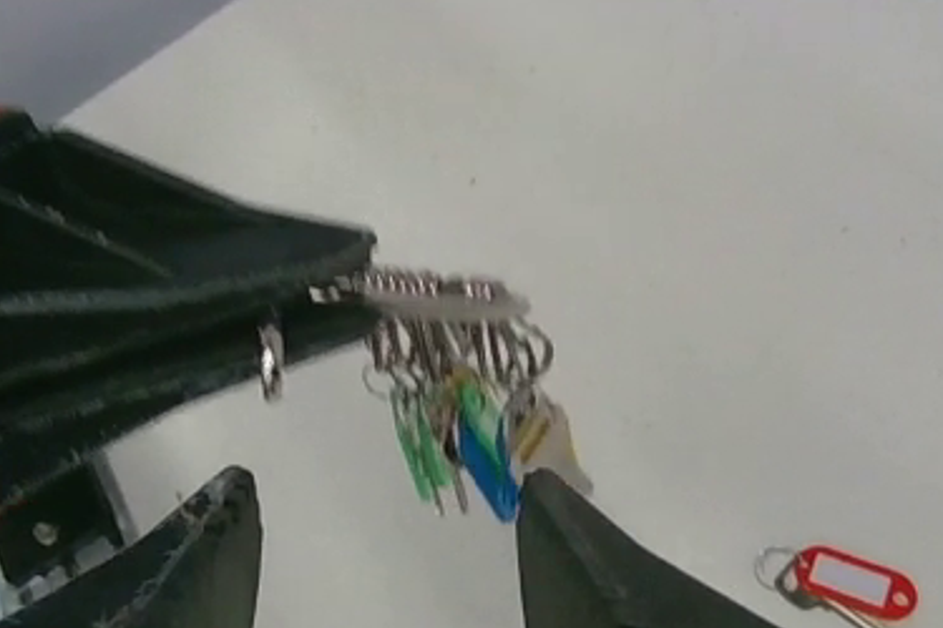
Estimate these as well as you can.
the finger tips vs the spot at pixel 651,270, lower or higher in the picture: lower
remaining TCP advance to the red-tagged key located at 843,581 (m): 0.11
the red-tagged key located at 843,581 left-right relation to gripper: right
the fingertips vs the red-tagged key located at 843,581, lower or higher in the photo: higher
